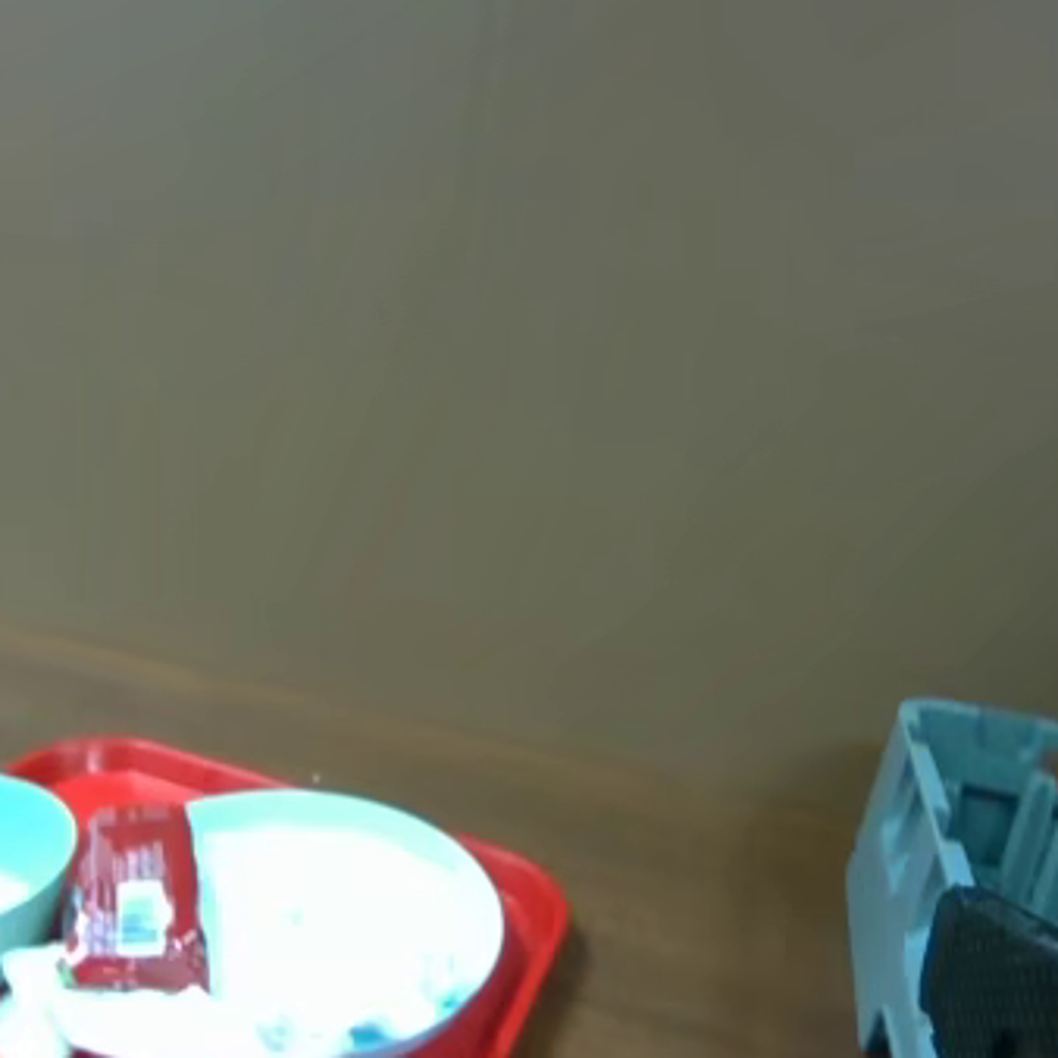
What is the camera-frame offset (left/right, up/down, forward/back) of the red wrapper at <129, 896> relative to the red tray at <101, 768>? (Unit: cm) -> 6.8 cm to the right, then 1.5 cm down, then 17.0 cm back.
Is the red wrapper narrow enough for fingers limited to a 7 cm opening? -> Yes.
